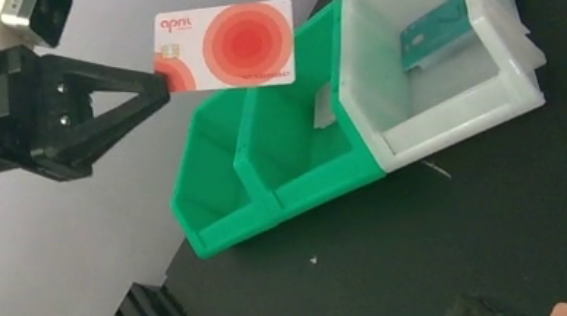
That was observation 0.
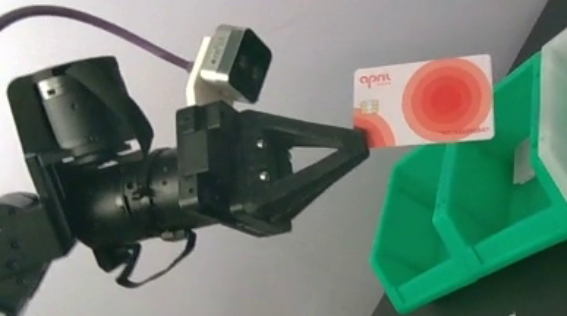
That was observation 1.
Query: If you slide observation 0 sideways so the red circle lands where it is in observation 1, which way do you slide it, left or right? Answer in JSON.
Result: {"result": "right"}
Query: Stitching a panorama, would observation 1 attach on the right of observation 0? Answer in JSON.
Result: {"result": "no"}
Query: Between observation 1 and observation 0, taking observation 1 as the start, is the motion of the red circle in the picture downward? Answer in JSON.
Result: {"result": "no"}
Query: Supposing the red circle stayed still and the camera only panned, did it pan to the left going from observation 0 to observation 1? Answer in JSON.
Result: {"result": "yes"}
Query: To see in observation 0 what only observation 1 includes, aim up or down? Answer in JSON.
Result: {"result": "up"}
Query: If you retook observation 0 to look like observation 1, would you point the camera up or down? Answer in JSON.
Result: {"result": "up"}
